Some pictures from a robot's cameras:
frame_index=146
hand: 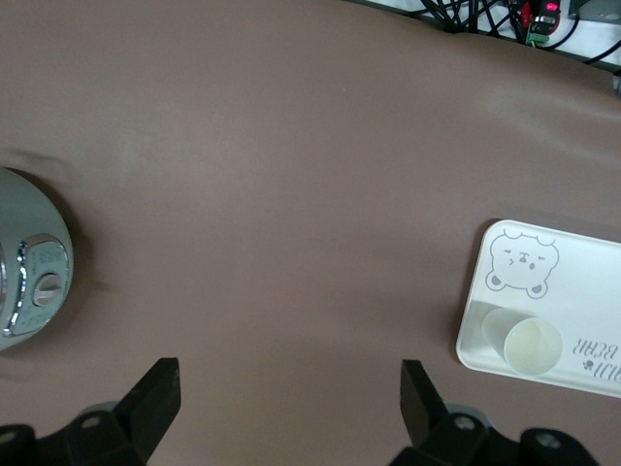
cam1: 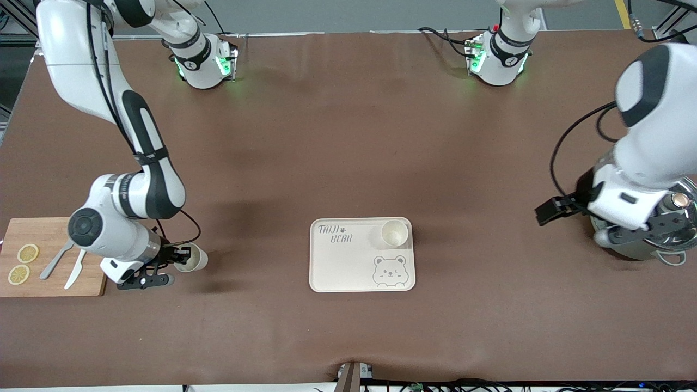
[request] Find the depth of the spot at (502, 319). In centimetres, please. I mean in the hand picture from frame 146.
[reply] Roughly 49.7 centimeters.
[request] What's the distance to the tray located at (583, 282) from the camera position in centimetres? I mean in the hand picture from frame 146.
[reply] Roughly 54.4 centimeters.
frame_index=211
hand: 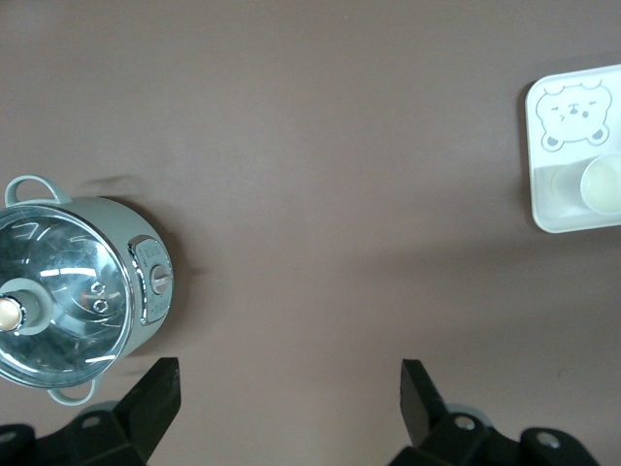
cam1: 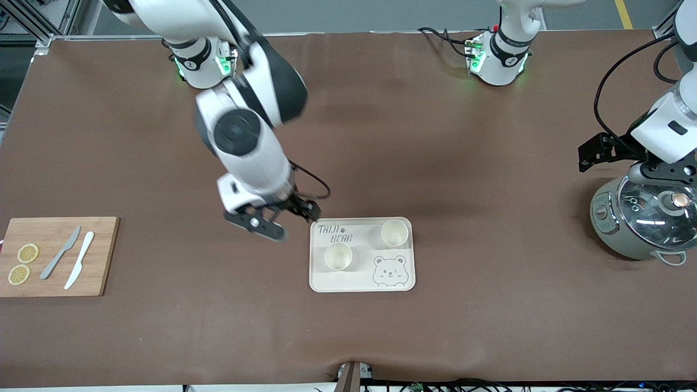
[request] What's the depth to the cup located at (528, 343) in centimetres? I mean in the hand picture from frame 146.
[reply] Roughly 46.6 centimeters.
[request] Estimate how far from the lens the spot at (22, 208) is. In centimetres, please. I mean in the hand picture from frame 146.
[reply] Roughly 43.8 centimeters.
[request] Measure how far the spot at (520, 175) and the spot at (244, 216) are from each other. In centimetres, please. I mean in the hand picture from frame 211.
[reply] Roughly 41.6 centimeters.
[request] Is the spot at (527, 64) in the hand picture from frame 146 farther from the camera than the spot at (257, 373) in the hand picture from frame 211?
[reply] No.
